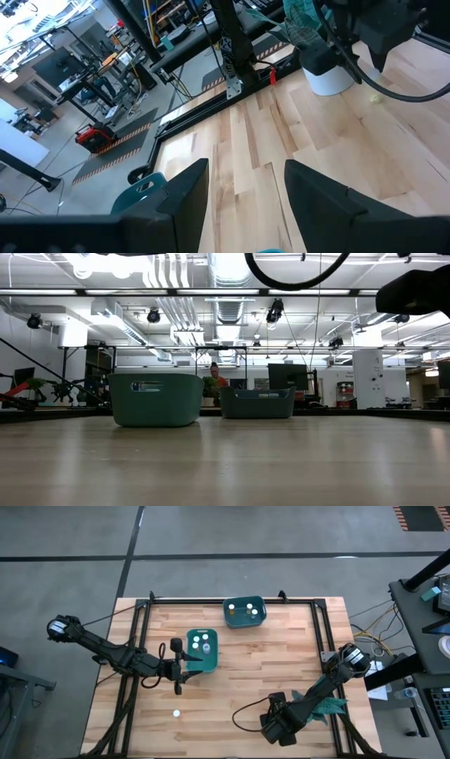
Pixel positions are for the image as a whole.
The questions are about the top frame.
- The white pot at <331, 84> left of the gripper? Reply YES or NO.
- NO.
- How deep is the white pot at <331, 84> relative to the fingertips, in the gripper's pointing direction?
- Approximately 37.6 cm.
